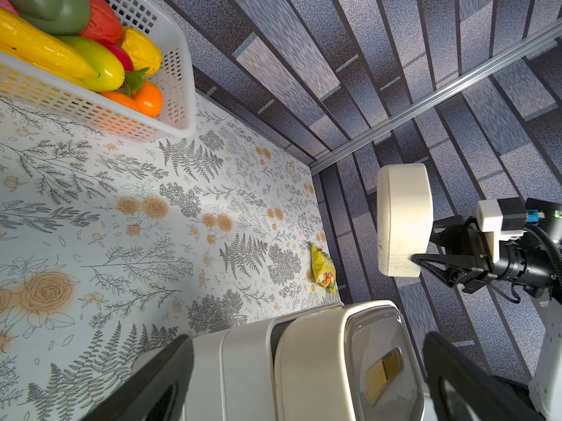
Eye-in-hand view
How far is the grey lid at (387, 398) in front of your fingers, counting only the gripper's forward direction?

5.2 cm

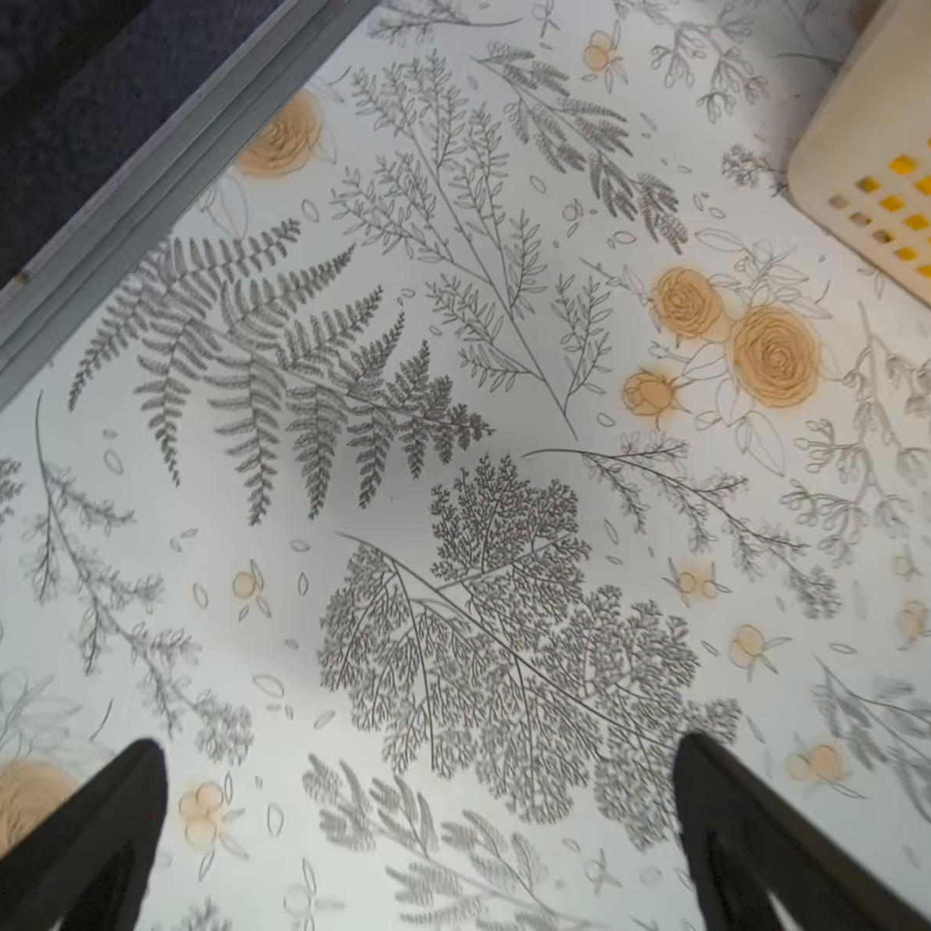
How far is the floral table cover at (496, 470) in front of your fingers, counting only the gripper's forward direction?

10.6 cm

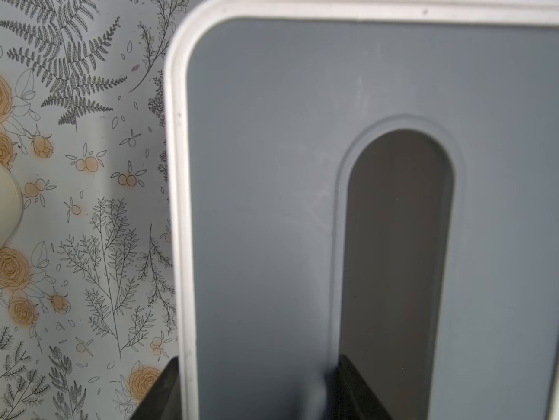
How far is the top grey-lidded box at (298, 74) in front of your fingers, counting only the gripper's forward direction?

1.4 cm

